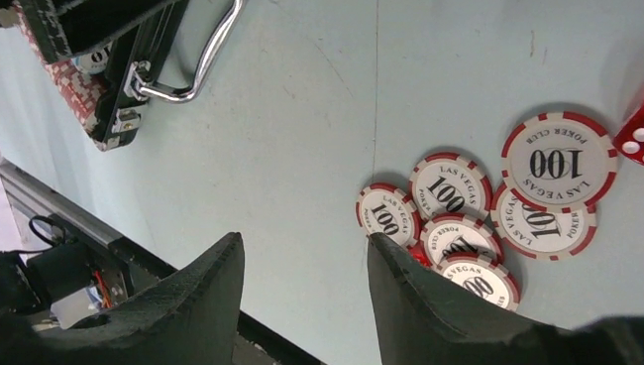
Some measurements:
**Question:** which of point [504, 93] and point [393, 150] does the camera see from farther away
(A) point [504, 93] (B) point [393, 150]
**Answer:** (B) point [393, 150]

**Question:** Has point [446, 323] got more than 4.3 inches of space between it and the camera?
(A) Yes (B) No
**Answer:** (B) No

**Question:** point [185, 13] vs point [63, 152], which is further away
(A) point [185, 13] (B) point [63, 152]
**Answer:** (B) point [63, 152]

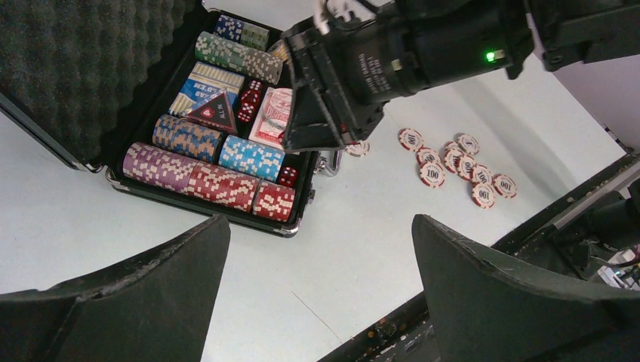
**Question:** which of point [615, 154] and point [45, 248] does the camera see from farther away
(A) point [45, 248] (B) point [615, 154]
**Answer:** (B) point [615, 154]

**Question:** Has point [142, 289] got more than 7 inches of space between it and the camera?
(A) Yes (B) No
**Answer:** (B) No

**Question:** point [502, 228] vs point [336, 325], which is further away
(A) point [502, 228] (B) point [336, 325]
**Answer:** (A) point [502, 228]

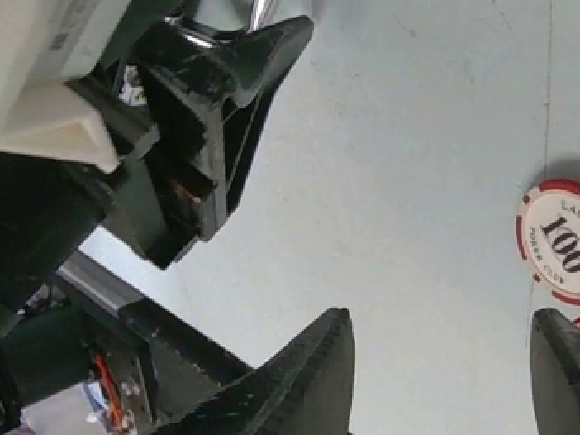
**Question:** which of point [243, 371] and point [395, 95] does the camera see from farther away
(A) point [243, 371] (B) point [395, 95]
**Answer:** (A) point [243, 371]

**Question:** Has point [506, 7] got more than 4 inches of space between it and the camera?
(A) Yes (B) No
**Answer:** (A) Yes

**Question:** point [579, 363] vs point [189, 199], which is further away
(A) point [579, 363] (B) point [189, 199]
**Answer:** (B) point [189, 199]

